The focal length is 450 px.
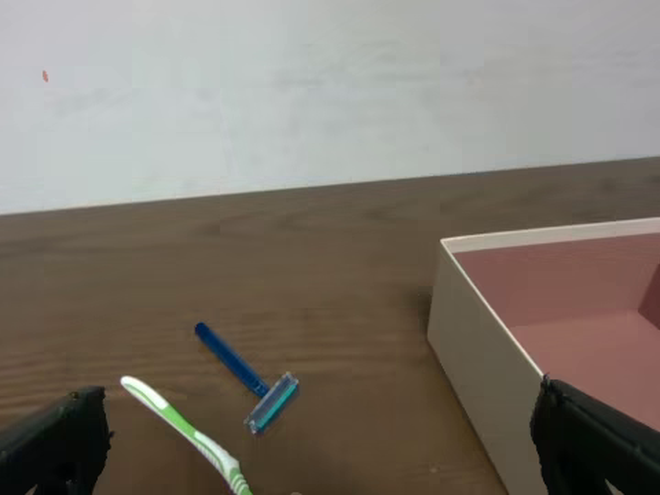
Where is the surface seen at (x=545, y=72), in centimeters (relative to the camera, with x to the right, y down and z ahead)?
(28.8, -23.5, 60.6)

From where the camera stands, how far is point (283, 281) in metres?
0.43

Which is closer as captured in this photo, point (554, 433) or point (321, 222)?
point (554, 433)

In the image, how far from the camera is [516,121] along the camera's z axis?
0.64m

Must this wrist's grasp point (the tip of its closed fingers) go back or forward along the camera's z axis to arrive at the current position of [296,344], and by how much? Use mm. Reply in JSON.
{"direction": "forward", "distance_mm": 261}

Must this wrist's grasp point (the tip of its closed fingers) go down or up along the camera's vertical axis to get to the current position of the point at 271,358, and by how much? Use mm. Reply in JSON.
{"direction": "down", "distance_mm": 52}

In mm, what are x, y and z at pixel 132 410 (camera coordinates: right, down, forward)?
(-136, 112, 300)

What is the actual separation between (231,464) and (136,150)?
0.43 metres

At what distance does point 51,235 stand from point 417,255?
0.42m

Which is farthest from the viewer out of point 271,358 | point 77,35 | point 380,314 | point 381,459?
point 77,35

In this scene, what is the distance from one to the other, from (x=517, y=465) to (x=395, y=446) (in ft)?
0.24

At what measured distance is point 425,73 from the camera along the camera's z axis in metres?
0.57

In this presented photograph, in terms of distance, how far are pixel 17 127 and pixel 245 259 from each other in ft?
1.07

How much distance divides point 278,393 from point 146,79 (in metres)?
0.41

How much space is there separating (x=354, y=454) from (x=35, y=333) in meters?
0.29

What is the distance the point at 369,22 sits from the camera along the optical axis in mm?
531

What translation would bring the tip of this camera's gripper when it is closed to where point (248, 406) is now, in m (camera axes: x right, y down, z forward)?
(-0.052, 0.075, 0.209)

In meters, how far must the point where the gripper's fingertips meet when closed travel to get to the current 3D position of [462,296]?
0.21

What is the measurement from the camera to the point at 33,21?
46.2cm

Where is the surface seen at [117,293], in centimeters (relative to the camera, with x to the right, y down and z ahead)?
(-20.1, 4.4, 41.4)

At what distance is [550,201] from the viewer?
580mm

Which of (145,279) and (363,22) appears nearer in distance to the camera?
(145,279)

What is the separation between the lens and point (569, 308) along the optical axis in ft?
1.23

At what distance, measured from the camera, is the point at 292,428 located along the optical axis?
0.29m

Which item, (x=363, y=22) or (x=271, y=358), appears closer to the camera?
(x=271, y=358)

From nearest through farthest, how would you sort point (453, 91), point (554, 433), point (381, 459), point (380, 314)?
point (554, 433) → point (381, 459) → point (380, 314) → point (453, 91)

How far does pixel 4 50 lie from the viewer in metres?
0.47
